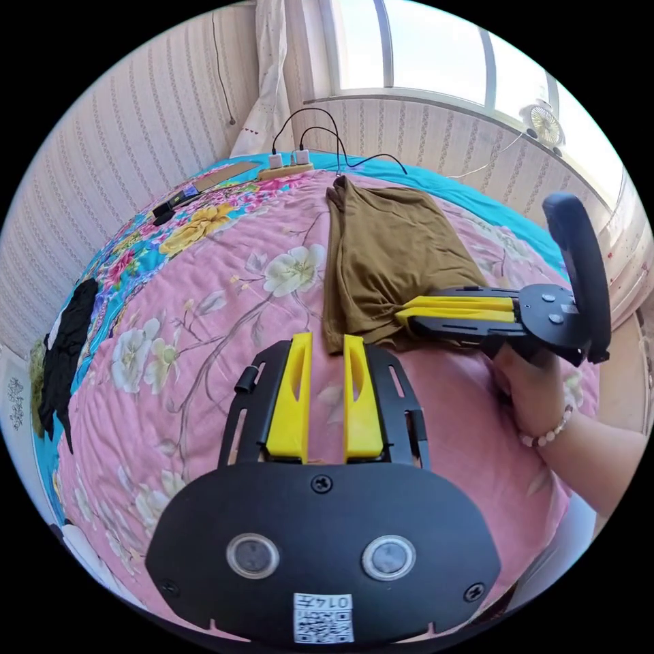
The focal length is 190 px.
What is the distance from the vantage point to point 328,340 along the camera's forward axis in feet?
0.62

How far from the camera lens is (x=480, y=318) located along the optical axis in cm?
12.8

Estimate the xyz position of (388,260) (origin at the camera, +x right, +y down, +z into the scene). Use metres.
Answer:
(0.078, -0.095, 0.231)

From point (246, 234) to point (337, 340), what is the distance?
27.8cm

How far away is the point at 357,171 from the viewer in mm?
441

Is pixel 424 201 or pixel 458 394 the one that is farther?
pixel 424 201

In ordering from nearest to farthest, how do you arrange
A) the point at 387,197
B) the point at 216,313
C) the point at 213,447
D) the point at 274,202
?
1. the point at 213,447
2. the point at 216,313
3. the point at 387,197
4. the point at 274,202

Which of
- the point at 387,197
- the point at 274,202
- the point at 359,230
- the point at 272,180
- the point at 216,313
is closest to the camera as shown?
the point at 216,313

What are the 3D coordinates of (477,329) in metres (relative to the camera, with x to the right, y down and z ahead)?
(0.118, -0.004, 0.125)

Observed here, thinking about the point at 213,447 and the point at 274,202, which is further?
the point at 274,202

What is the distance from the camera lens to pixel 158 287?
10.27 inches

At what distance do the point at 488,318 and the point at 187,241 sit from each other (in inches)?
21.37

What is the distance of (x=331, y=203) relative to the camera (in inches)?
12.27

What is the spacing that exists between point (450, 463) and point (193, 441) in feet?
0.80

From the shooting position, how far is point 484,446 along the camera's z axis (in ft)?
0.41

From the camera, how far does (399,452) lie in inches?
2.32

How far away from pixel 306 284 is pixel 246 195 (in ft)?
1.50

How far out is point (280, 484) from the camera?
45 millimetres

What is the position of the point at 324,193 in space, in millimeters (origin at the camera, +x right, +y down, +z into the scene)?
(-8, -311, 358)

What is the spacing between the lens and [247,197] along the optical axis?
1.419 feet

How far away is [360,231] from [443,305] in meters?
0.17

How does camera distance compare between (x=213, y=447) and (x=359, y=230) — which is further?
(x=359, y=230)

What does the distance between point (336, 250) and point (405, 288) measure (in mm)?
106
